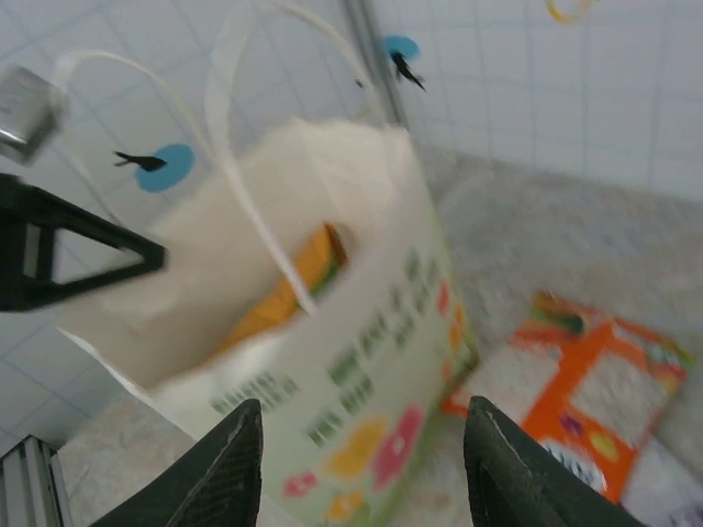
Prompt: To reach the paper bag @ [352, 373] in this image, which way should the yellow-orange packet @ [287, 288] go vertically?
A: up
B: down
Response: B

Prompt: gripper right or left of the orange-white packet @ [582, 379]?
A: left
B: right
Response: A

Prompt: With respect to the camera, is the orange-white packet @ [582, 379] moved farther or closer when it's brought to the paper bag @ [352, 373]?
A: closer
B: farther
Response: A

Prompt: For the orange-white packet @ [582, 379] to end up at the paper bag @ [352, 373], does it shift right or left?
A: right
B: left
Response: B

